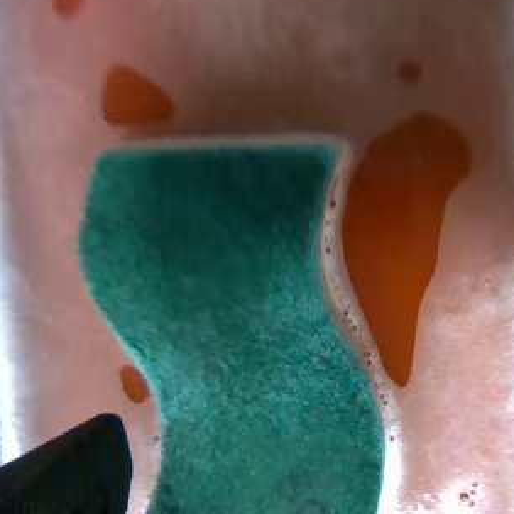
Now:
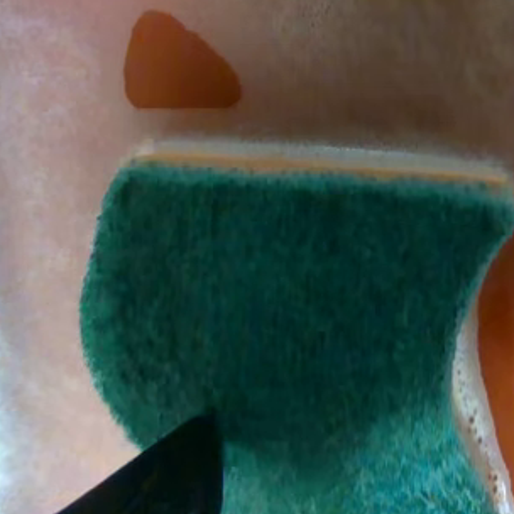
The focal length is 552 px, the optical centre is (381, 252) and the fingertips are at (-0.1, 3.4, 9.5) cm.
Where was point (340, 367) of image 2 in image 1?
[239, 261]
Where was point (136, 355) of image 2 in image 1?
[113, 268]
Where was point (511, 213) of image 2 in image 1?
[332, 158]
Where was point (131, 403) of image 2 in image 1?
[112, 302]
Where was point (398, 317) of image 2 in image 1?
[272, 227]
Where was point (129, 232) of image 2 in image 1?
[106, 190]
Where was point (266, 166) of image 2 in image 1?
[187, 146]
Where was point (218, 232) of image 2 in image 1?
[158, 185]
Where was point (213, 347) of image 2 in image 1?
[160, 255]
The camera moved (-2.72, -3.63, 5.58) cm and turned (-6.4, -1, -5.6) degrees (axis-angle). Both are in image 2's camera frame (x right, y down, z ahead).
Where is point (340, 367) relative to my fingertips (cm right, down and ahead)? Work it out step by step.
In image 1: (239, 261)
Lens distortion: small
Without the rotation = (239, 261) rotated by (6.4, 1, 5.6) degrees = (251, 186)
Disparity in y = 186 − 367 = -181 px
Pixels from centre = 186 − 252 = -66 px
Depth = (focal length × move down − pixels from centre × move ahead) ÷ disparity = (552 × (-3.63) − (-66) × 5.58) ÷ (-181) = (-2003.76 − (-368.28)) ÷ (-181) = -1635.48 ÷ (-181) = 9.0 cm
Right of the camera = (x − centre x) × depth ÷ focal length = (340 − 381) × 9.0 ÷ 552 = -0.7 cm
Down from the camera = (y − centre y) × depth ÷ focal length = (367 − 252) × 9.0 ÷ 552 = 1.9 cm
From the fingertips = (right, down, depth) − fingertips = (-0.7, 1.9, 9.0) − (-0.1, 3.4, 9.5) = (-0.6, -1.5, -0.5) cm
Between the fingers? maybe
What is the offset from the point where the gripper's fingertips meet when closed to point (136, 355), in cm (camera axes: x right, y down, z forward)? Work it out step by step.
In image 1: (113, 268)
Lens distortion: small
Without the rotation = (113, 268) rotated by (6.4, 1, 5.6) degrees = (126, 181)
Disparity in y = 181 − 355 = -174 px
Pixels from centre = 181 − 252 = -71 px
Depth = (focal length × move down − pixels from centre × move ahead) ÷ disparity = (552 × (-3.63) − (-71) × 5.58) ÷ (-174) = (-2003.76 − (-396.18)) ÷ (-174) = -1607.58 ÷ (-174) = 9.2 cm
Right of the camera = (x − centre x) × depth ÷ focal length = (136 − 381) × 9.2 ÷ 552 = -4.1 cm
Down from the camera = (y − centre y) × depth ÷ focal length = (355 − 252) × 9.2 ÷ 552 = 1.7 cm
From the fingertips = (right, down, depth) − fingertips = (-4.1, 1.7, 9.2) − (-0.1, 3.4, 9.5) = (-4.0, -1.7, -0.3) cm
Between the fingers? maybe
